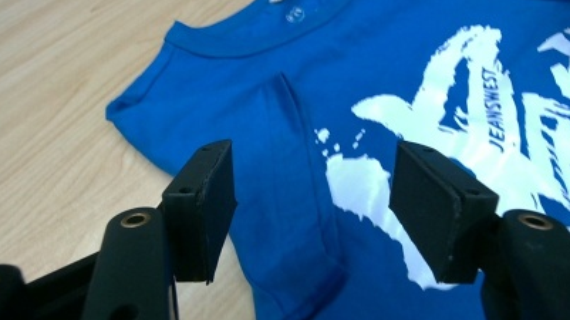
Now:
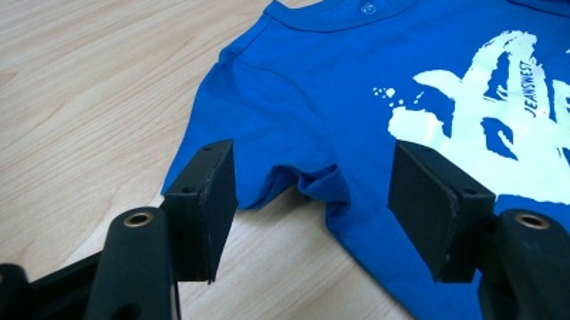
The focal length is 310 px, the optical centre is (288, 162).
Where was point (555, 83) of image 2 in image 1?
[525, 97]
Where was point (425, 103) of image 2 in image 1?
[367, 145]
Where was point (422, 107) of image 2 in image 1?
[364, 152]
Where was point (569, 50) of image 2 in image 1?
[541, 47]
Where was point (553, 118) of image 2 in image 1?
[525, 152]
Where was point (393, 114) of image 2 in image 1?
[327, 167]
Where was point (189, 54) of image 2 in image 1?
[80, 107]
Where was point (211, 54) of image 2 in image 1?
[105, 104]
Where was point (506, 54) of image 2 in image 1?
[465, 61]
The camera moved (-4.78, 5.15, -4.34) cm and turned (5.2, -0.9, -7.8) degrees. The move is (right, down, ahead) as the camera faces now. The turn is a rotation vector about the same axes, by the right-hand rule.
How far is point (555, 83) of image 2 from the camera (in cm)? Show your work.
Match in image 1: (525, 97)
Lens distortion: small
Corrected for the turn = (525, 97) rotated by (-5.2, 0.9, 7.8) degrees = (535, 158)
Parallax in y = 158 - 83 = 75 px
Pixels from centre = 158 - 162 = -4 px
Depth = (focal length · move down - pixels from centre · move ahead) / parallax = (310 · 5.15 - (-4) · (-4.34)) / 75 = (1596.5 - 17.36) / 75 = 1579.14 / 75 = 21.1 cm
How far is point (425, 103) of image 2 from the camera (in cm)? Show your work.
Match in image 1: (367, 145)
Lens distortion: small
Corrected for the turn = (367, 145) rotated by (-5.2, 0.9, 7.8) degrees = (372, 184)
Parallax in y = 184 - 103 = 81 px
Pixels from centre = 184 - 162 = 22 px
Depth = (focal length · move down - pixels from centre · move ahead) / parallax = (310 · 5.15 - 22 · (-4.34)) / 81 = (1596.5 - (-95.48)) / 81 = 1691.98 / 81 = 20.9 cm
